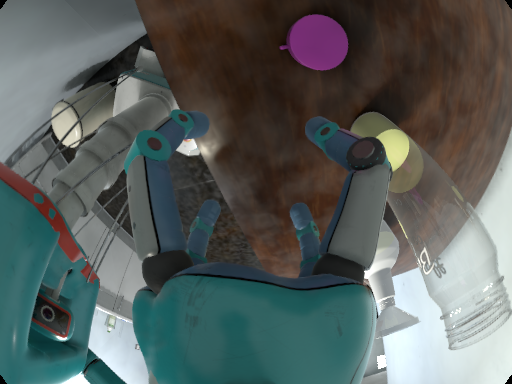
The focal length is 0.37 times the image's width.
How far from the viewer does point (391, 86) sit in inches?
5.85

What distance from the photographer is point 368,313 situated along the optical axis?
0.106 feet

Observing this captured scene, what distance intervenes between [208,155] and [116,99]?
30.06 inches

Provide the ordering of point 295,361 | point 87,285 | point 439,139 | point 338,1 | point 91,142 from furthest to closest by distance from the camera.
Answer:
point 91,142
point 87,285
point 439,139
point 338,1
point 295,361

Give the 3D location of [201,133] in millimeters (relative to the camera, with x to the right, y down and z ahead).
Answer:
(-30, -32, 97)

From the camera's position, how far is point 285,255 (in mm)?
382

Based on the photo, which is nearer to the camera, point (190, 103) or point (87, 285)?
point (190, 103)

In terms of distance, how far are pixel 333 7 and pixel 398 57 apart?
0.286 feet

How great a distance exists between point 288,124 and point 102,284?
6.511 feet

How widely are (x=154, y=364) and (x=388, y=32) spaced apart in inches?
10.62

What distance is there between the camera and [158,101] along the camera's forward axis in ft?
1.944

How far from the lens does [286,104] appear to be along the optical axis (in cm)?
17.8

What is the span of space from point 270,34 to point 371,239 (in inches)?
7.01

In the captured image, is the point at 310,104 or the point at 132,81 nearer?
the point at 310,104

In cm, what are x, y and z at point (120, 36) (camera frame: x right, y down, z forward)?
(-56.0, -64.2, 44.6)

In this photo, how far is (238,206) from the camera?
0.281 meters

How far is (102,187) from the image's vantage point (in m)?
0.366

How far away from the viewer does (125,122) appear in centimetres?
42.4

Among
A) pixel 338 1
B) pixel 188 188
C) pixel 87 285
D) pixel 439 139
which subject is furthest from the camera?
pixel 188 188

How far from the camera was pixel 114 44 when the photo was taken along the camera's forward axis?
48.4 cm

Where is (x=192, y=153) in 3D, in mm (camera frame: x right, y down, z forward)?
(-334, -203, 946)

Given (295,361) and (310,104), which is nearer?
(295,361)

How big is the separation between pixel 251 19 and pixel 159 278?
0.194 m
